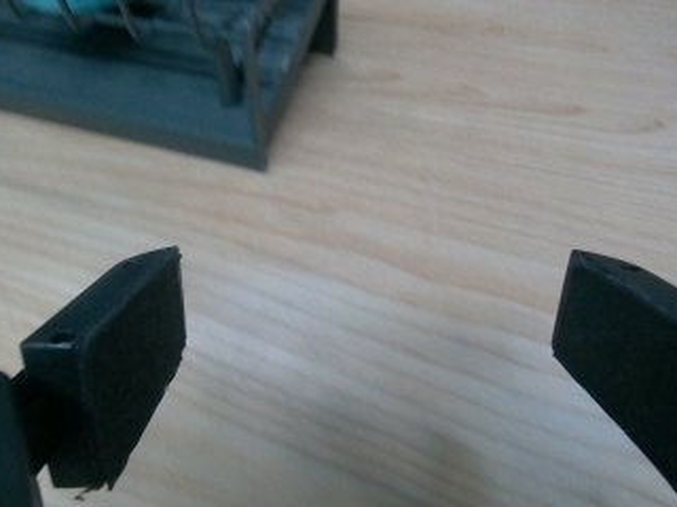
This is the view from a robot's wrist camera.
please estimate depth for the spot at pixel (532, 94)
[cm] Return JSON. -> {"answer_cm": 22.4}
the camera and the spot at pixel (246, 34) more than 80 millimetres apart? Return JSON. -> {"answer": true}
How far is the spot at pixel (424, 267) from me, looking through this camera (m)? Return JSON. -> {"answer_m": 0.162}
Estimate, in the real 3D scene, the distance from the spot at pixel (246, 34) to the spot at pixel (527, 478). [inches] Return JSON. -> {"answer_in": 6.8}
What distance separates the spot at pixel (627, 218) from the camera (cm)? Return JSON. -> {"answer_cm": 17.6}
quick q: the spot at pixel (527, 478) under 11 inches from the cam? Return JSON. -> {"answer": true}
